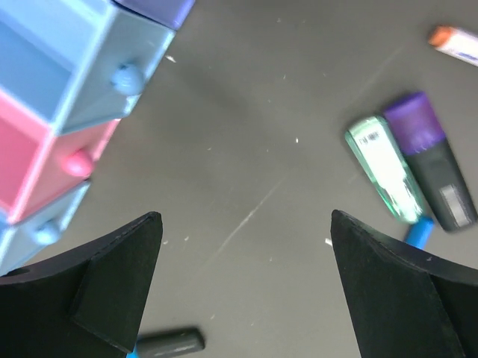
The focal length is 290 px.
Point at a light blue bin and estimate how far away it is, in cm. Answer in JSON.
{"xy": [60, 67], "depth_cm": 21.2}
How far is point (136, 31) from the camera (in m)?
0.153
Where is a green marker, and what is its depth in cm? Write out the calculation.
Position in the image: (370, 141)
Edge pixels: (371, 180), (405, 162)
Size in pixels = √((405 − 371)² + (180 − 162)²) = 38 px
True size ≈ 2.5 cm
Depth = focal length × true size / size in pixels = 290 × 2.5 / 38 = 19.1 cm
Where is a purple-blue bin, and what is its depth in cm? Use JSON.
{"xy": [169, 13], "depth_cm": 17.8}
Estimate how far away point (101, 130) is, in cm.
21.7
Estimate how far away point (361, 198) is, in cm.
22.2
